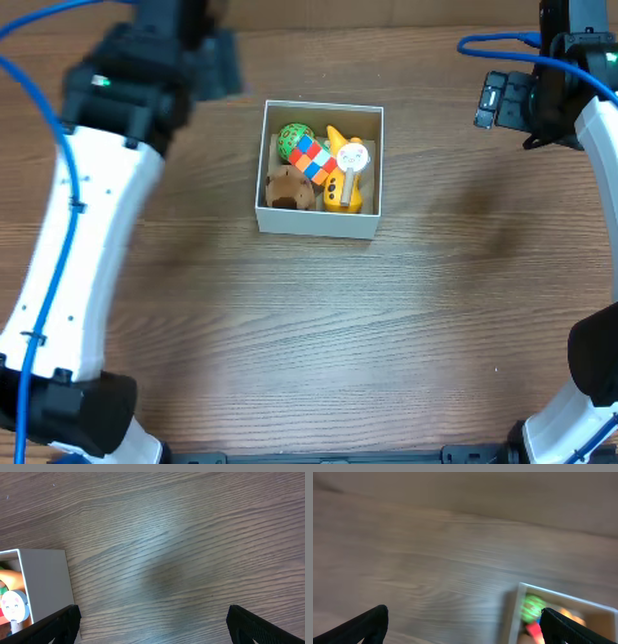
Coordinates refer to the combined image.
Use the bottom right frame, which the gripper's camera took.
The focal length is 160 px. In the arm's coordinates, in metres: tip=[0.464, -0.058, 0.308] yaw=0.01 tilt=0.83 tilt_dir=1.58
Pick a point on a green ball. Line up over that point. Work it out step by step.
Green ball: pixel (532, 607)
Spot straight below the gripper: (464, 617)
Gap right in the picture ≈ 0.146 m
Gap up in the picture ≈ 0.023 m
Picture right, in the arm's axes = (cos(yaw), sin(yaw)) = (cos(0.01), sin(0.01)) = (1.000, 0.010)
Picture up, in the arm's axes = (-sin(yaw), cos(yaw)) = (-0.010, 1.000)
Move = gap right * picture right + gap up * picture up = 0.146 * (1.000, 0.010) + 0.023 * (-0.010, 1.000) = (0.146, 0.024) m
Target = tip + move = (0.464, -0.058) + (0.146, 0.024) = (0.610, -0.034) m
Distance to move = sqrt(0.146^2 + 0.024^2) = 0.148 m
Lined up before moving (within 0.02 m)? 0.148 >= 0.02, so no
